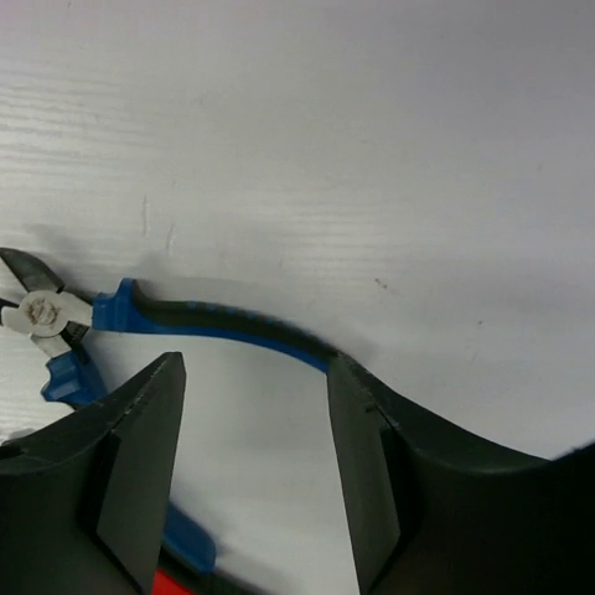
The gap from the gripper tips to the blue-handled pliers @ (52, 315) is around 3 in.
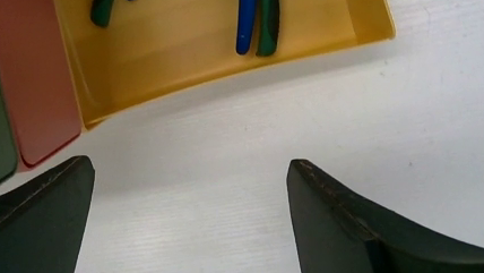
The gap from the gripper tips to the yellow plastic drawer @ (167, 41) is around 7 in.
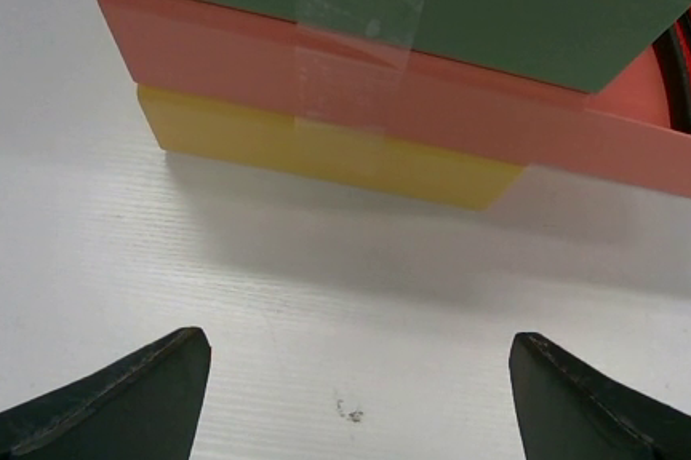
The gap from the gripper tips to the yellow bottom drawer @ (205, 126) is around 8 in.
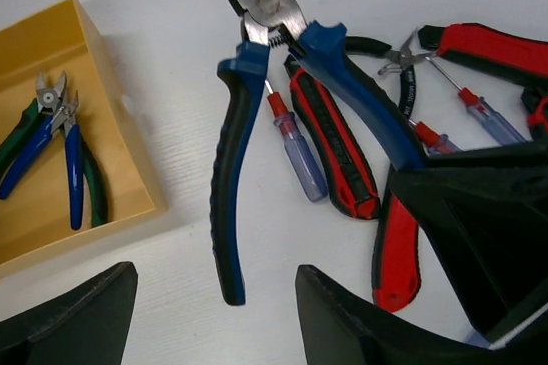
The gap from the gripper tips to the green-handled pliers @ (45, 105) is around 11 in.
